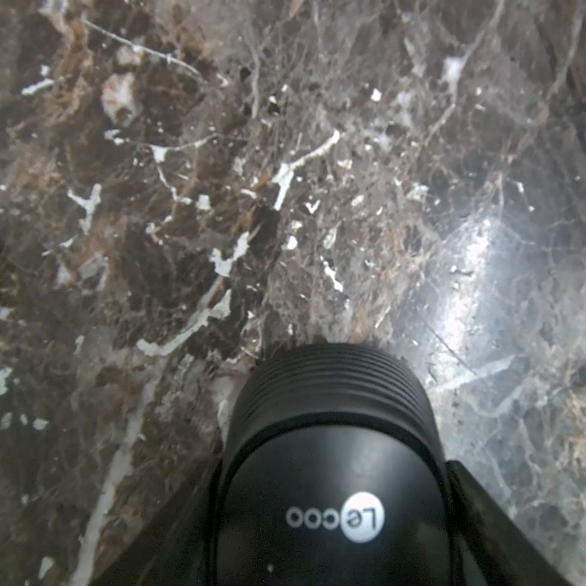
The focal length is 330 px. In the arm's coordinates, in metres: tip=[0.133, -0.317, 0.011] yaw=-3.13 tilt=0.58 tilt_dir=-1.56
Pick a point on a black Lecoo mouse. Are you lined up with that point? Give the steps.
Black Lecoo mouse: pixel (332, 457)
Where the gripper would land: (330, 478)
Offset right in the image: about 0.000 m
Offset up in the image: about 0.014 m
Image right, in the arm's axes = (cos(yaw), sin(yaw)) = (cos(-3.13), sin(-3.13)) = (-1.000, -0.012)
Image up, in the arm's axes = (-sin(yaw), cos(yaw)) = (0.012, -1.000)
Move = offset right * image right + offset up * image up = 0.000 * (-1.000, -0.012) + 0.014 * (0.012, -1.000) = (0.000, -0.014) m
New position = tip + move = (0.133, -0.317) + (0.000, -0.014) = (0.133, -0.331) m
Length of the move = sqrt(0.000^2 + (-0.014)^2) = 0.014 m
Lined up (within 0.02 m)? 0.014 < 0.02, so yes
